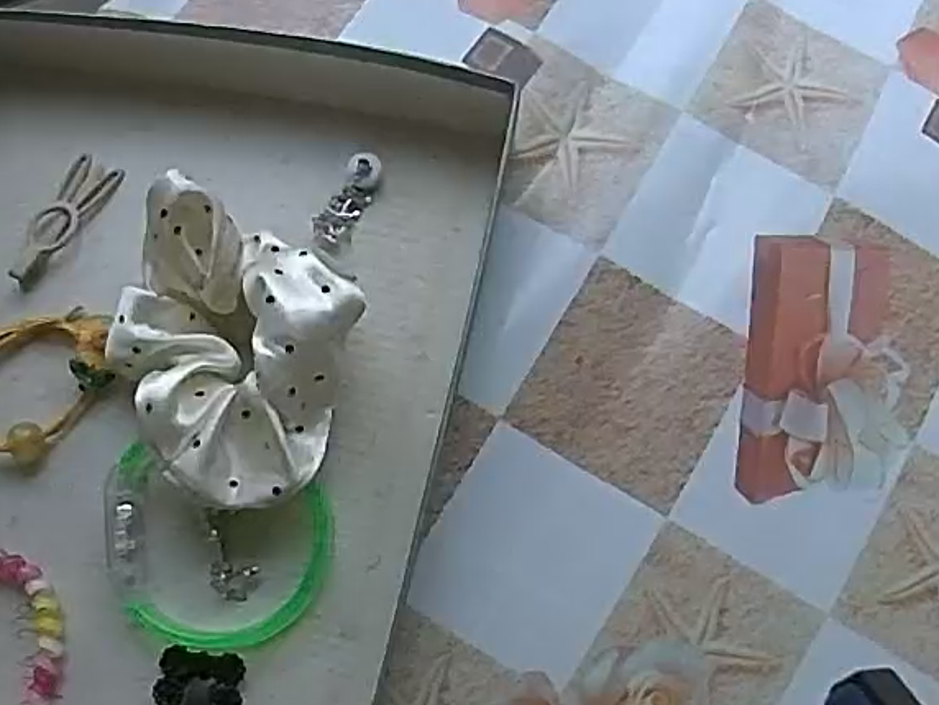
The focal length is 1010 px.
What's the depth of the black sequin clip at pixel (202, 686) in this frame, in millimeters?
306 millimeters
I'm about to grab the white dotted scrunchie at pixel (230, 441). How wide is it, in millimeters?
73 millimeters
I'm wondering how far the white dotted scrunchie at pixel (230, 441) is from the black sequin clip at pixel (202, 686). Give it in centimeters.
7.8 centimeters
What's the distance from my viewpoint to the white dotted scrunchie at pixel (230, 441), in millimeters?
303 millimeters
